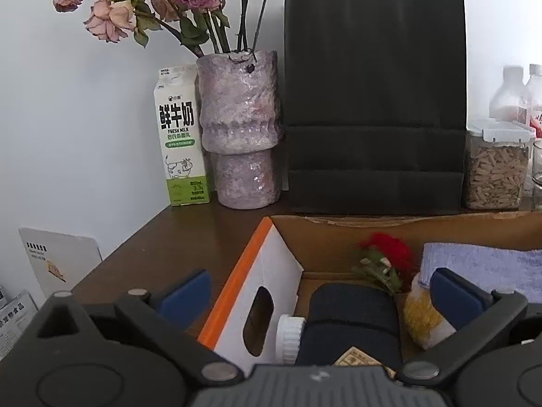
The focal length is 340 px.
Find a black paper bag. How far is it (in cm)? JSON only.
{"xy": [375, 98], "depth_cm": 45.5}
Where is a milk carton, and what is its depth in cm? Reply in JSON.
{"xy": [179, 136], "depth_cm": 52.3}
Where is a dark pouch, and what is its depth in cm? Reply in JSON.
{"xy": [347, 320], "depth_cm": 23.2}
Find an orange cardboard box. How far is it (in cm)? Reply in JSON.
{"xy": [250, 256], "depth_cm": 26.6}
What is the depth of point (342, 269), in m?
0.342
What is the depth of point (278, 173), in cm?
55.6
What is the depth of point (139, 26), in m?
0.399
